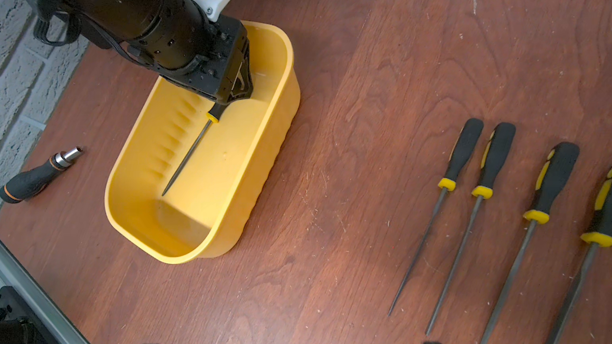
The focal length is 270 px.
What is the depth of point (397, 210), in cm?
25.1
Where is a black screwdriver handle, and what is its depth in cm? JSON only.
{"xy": [34, 178], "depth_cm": 43.3}
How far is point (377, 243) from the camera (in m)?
0.250
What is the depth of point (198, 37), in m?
0.237
